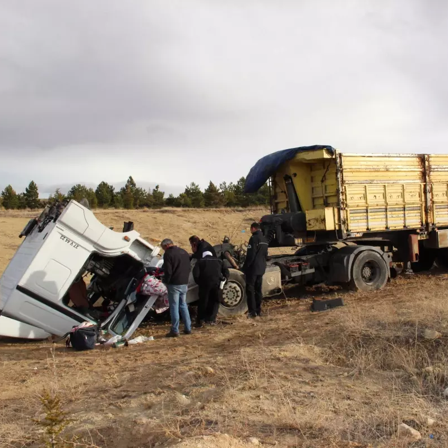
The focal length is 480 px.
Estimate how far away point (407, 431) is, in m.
3.52
